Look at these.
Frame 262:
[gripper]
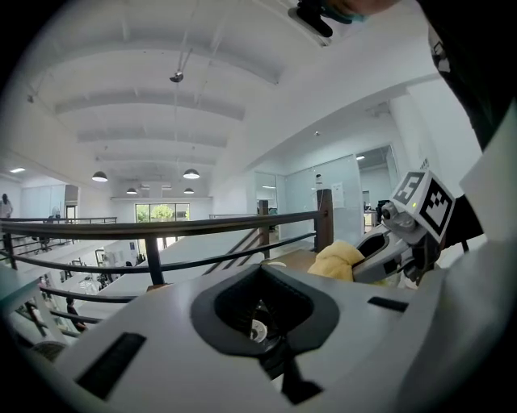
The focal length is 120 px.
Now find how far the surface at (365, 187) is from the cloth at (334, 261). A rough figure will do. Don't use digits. Six hundred forty-three centimetres.
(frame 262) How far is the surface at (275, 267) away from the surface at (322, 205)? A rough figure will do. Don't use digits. One hundred fifty-two centimetres.
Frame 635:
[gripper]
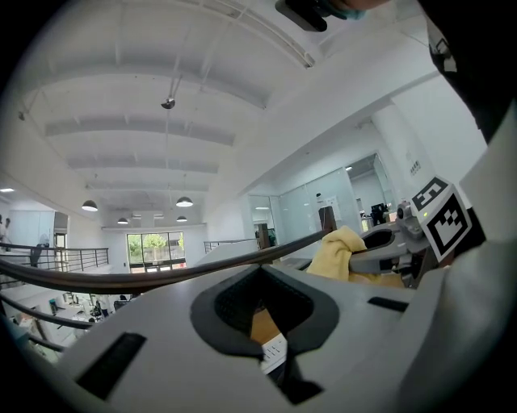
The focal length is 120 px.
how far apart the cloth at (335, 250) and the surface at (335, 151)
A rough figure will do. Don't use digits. Three hundred sixty-four centimetres.
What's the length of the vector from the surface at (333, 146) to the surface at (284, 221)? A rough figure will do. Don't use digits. Two hundred ninety-five centimetres.
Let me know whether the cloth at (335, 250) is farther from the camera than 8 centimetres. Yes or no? Yes.
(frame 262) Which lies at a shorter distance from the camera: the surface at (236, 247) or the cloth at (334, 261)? The cloth at (334, 261).
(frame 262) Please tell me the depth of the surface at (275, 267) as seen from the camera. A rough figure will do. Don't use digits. Ten centimetres.
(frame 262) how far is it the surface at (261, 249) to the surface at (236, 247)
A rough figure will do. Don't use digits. One hundred fifty-three centimetres.
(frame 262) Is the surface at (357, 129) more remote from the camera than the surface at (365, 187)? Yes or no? No.
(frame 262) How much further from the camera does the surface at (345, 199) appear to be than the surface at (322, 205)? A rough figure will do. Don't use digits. One hundred thirty-six centimetres.
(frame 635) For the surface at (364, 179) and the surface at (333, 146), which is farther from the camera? The surface at (364, 179).
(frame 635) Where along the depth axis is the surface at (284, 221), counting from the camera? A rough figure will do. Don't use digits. Four hundred forty-two centimetres.
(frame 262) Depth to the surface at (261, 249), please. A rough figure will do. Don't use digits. Eighty-four centimetres.
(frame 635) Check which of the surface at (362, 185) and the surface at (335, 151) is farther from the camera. The surface at (362, 185).
